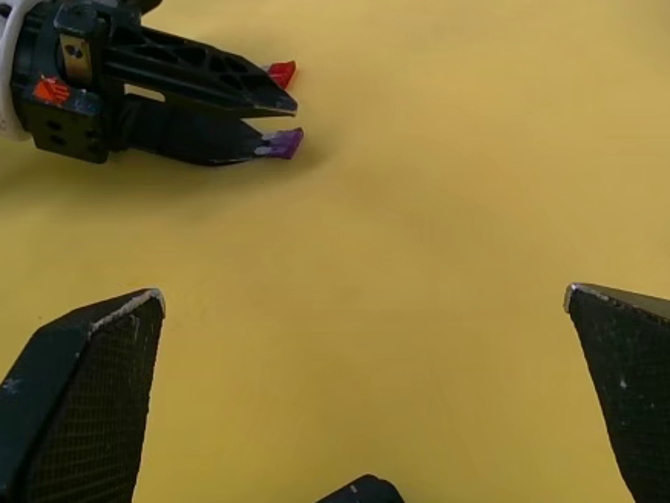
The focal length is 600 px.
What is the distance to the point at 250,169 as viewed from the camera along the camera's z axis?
26.2 cm

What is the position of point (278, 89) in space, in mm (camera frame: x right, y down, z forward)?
(-24, -67, 250)

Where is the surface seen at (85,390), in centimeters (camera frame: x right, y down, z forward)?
(-2.9, 1.6, 6.9)

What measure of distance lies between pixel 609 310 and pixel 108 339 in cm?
7.3

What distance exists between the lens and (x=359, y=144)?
0.271 m

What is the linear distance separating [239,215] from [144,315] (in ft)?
0.499

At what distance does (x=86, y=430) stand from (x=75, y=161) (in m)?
0.229

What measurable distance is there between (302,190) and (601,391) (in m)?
0.172

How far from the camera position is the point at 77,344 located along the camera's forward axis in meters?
0.071

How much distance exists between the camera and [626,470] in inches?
3.48

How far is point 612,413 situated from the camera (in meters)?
0.093

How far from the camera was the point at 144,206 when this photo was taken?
25.0 centimetres

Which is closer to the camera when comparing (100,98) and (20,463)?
(20,463)

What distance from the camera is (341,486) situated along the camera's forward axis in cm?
16.8

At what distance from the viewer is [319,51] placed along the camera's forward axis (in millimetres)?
328

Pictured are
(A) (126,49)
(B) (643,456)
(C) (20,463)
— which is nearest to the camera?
(C) (20,463)

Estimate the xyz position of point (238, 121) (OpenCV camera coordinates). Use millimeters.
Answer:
(-44, -59, 273)

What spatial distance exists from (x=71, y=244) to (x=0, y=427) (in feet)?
0.632

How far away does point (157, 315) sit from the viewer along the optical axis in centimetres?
10.1

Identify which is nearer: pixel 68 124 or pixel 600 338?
pixel 600 338

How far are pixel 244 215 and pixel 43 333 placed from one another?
0.173m

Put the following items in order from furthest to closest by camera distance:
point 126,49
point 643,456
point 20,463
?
point 126,49
point 643,456
point 20,463
